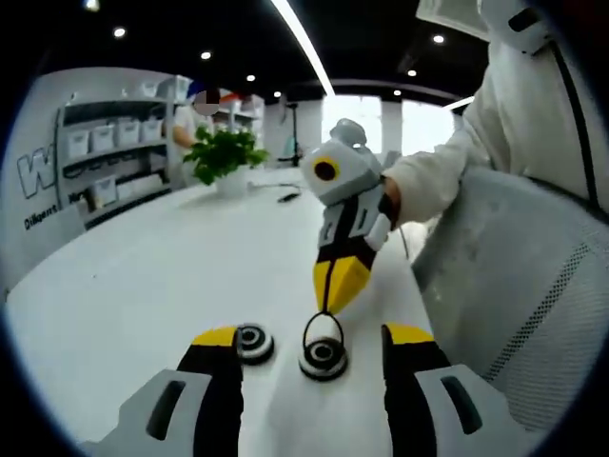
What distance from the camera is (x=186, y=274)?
281 millimetres

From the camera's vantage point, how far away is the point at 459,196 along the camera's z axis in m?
0.249

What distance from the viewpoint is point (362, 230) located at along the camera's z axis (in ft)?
0.571

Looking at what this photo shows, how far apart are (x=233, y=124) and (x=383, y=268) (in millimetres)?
3726

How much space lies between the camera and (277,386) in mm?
134

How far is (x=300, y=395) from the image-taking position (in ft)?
0.414

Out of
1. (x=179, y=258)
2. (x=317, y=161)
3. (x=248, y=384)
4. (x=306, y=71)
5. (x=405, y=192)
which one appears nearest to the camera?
(x=248, y=384)

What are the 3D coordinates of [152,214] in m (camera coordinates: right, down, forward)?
(-0.613, -0.072, 0.620)

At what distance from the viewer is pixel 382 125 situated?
4452 mm

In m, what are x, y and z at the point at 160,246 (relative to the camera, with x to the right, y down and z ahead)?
(-0.341, 0.030, 0.374)

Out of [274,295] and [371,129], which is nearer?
[274,295]

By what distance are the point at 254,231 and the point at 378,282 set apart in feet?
0.946

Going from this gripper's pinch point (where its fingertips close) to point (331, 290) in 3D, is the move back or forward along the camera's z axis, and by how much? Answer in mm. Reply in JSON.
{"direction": "forward", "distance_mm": 41}

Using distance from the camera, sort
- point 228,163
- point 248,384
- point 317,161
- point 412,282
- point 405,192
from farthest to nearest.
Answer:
point 228,163 → point 412,282 → point 405,192 → point 317,161 → point 248,384

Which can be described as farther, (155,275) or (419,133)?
(419,133)

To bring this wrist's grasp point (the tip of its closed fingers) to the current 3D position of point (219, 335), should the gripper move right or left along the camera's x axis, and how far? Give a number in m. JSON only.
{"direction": "left", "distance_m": 0.051}

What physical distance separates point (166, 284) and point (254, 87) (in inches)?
204.16

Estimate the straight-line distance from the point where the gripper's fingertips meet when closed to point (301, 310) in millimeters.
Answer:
113

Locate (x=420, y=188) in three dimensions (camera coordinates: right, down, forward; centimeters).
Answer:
(14.5, -5.8, 23.2)

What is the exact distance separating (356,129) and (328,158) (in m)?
0.045

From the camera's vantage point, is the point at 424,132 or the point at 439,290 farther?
the point at 424,132

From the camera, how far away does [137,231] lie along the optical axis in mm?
460

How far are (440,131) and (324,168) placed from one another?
5747mm

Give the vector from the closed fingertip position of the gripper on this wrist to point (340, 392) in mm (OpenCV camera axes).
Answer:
(22, 73, 12)

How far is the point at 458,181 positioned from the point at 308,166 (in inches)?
9.26

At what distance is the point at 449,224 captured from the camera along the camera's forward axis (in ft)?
0.852

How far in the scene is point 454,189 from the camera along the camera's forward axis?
240 mm
